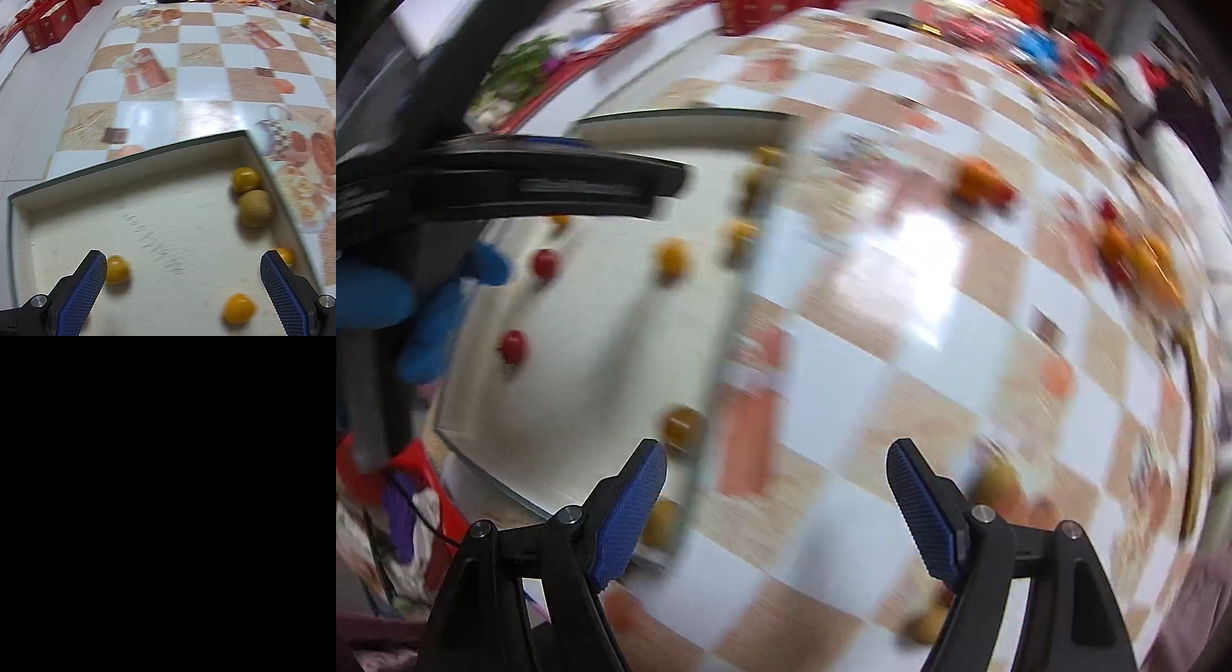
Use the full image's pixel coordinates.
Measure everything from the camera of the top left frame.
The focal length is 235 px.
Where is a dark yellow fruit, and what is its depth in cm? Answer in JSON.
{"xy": [245, 179], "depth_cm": 17.6}
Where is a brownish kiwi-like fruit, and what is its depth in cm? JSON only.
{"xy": [255, 208], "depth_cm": 16.4}
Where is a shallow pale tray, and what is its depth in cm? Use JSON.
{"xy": [121, 168], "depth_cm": 17.5}
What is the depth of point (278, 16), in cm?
35.3
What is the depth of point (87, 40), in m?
1.36
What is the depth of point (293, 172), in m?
0.20
